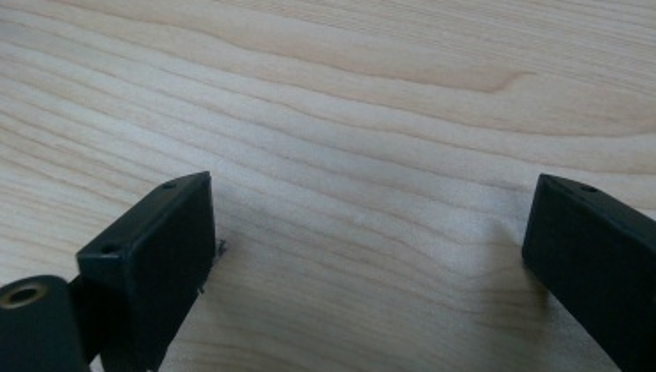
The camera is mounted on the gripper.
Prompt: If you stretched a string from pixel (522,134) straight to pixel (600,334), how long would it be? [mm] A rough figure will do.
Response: 77 mm

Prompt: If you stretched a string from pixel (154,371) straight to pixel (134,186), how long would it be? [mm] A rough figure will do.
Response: 83 mm

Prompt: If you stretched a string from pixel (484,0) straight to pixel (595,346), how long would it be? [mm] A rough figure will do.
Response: 129 mm

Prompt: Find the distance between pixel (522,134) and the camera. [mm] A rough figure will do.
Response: 134 mm

